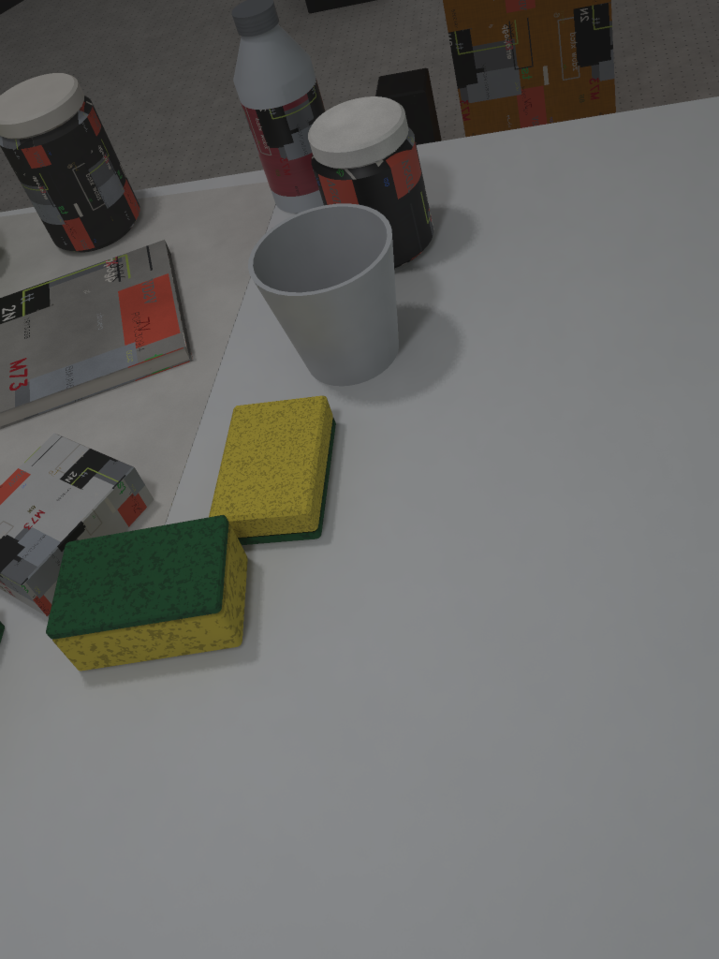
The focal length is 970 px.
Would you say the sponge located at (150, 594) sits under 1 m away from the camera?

Yes.

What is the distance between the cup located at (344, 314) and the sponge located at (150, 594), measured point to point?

0.193 m.

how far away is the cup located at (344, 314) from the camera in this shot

0.555 m.

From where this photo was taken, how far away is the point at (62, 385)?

0.655 m.

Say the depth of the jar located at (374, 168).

0.617 m.

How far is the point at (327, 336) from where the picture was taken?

0.569 m.

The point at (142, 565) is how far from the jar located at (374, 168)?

0.295 m.

